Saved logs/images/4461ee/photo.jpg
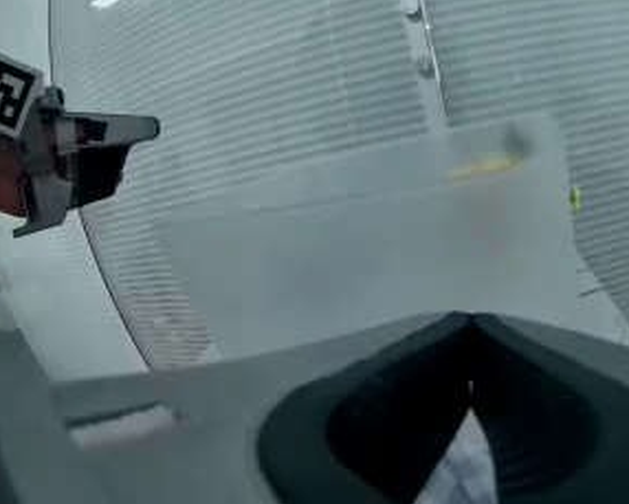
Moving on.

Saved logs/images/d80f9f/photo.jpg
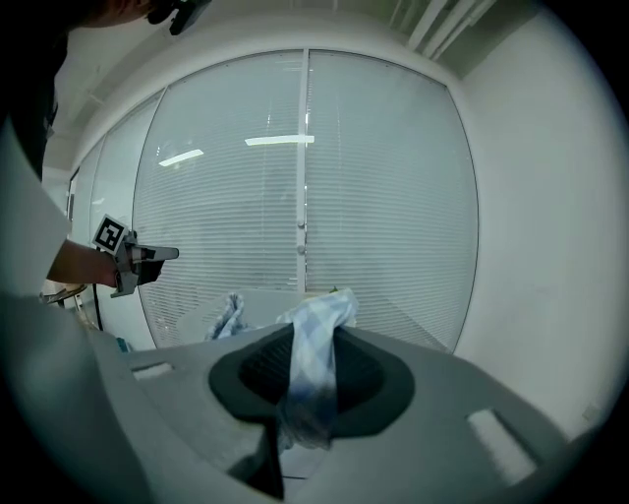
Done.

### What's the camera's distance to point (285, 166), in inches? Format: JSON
{"estimate_in": 23.7}

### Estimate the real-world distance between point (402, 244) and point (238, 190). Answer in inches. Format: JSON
{"estimate_in": 31.7}

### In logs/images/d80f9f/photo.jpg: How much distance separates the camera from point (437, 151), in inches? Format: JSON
{"estimate_in": 23.6}

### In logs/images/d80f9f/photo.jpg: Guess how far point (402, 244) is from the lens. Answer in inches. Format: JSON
{"estimate_in": 25.5}

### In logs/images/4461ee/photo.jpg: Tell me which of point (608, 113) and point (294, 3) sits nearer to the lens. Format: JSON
{"estimate": "point (608, 113)"}

